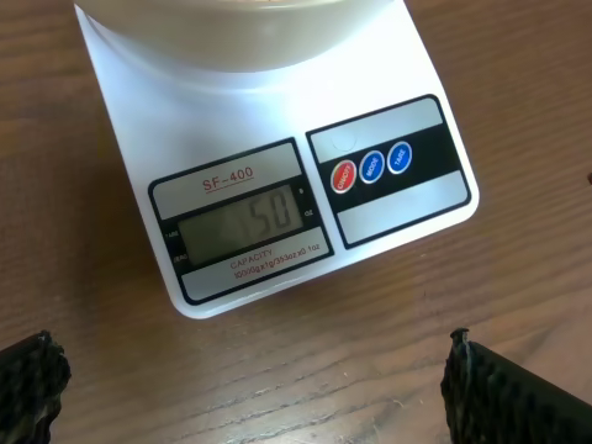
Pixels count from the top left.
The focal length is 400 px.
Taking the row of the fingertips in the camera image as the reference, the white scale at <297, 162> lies above it.
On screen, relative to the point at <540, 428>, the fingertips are higher.
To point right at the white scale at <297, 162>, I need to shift 0.7 inches to the right and 0.7 inches up.
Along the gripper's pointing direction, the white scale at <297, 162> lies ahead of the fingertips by 3.9 inches.
